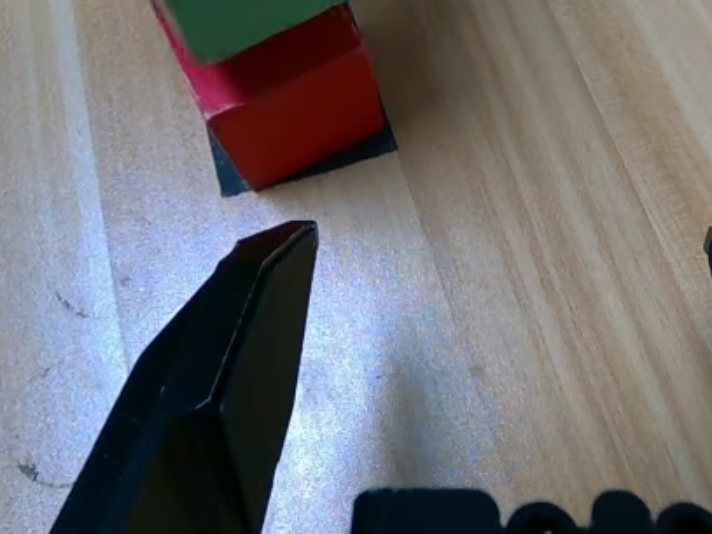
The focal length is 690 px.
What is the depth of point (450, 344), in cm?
17.0
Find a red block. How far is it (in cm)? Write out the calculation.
Location: (289, 100)
Endpoints: (196, 102), (360, 38)
Span in pixels = sqrt((360 - 196)**2 + (102 - 38)**2) = 176 px
Actual span ~ 3.8 cm
Distance from the camera = focal length * actual span / span in pixels = 690 * 3.8 / 176 = 14.9 cm
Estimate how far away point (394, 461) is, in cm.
15.9
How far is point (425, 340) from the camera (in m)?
0.17
